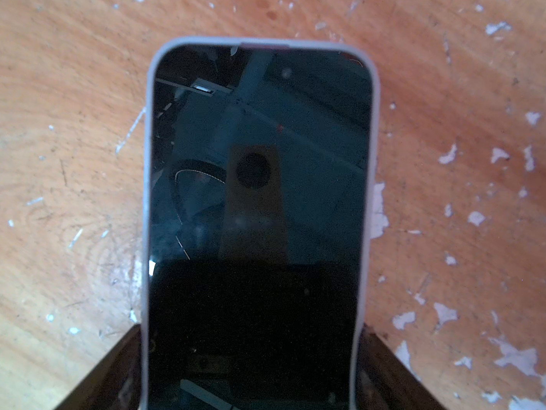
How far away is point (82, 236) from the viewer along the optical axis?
0.298 ft

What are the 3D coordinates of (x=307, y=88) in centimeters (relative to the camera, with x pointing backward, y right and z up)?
(-8.8, 1.2, 3.8)

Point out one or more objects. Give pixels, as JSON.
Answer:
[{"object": "black-screened phone", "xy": [260, 164]}]

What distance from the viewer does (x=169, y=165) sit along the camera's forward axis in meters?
0.087

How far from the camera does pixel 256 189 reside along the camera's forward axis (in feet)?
0.296

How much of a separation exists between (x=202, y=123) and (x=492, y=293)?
0.400 ft

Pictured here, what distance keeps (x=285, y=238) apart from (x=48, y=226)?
0.287 feet

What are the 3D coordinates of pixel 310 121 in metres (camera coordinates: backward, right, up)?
(-0.090, 0.012, 0.027)

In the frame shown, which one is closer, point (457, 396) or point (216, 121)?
point (216, 121)

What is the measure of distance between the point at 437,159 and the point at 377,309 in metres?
0.056

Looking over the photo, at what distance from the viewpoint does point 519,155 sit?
0.336 ft

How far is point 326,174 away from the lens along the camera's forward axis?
0.092 metres

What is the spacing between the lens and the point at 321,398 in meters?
0.098

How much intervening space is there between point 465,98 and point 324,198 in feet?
0.201

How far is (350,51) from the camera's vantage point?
91mm

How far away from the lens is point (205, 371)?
3.64 inches

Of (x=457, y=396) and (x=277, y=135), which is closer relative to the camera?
(x=277, y=135)
